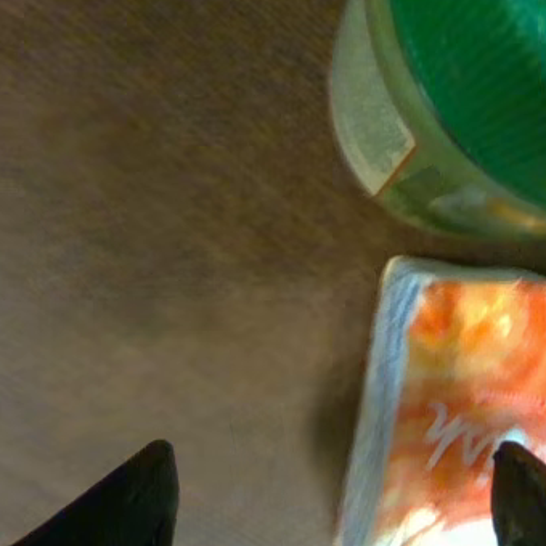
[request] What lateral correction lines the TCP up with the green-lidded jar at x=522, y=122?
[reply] Right by 0.019 m
